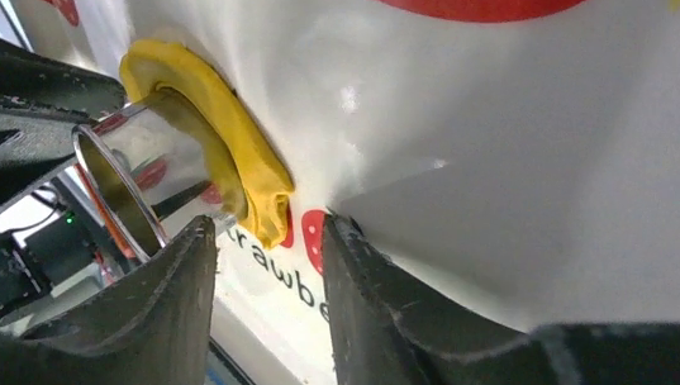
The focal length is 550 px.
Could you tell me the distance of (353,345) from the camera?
10.2 centimetres

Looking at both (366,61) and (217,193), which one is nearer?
(366,61)

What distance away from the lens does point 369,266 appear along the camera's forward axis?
4.12 inches

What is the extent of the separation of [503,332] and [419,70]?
4.4 cm

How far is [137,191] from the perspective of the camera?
0.153m

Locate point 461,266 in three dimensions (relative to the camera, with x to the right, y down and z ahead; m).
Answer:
(0.025, 0.015, 0.118)

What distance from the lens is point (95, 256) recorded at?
1.862 feet

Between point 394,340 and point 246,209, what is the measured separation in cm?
12.0

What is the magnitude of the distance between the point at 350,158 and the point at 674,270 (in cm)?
6.5

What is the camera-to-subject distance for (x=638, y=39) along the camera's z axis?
6.6 centimetres

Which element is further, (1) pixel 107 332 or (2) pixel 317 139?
(2) pixel 317 139

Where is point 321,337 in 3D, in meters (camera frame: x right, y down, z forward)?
(-0.008, 0.054, 0.208)

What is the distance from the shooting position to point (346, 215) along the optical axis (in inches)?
5.55

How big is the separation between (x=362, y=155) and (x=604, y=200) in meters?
0.052

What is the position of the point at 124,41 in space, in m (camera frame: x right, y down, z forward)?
(-0.081, -0.057, 0.194)

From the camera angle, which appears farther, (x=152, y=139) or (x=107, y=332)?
(x=152, y=139)

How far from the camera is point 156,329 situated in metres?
0.073

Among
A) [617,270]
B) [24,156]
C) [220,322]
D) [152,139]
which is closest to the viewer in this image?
[617,270]

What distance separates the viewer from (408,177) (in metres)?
0.114

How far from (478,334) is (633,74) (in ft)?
0.123

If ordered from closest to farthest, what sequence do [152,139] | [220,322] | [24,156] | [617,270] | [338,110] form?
[617,270], [338,110], [152,139], [24,156], [220,322]

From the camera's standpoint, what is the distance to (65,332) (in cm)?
6.7
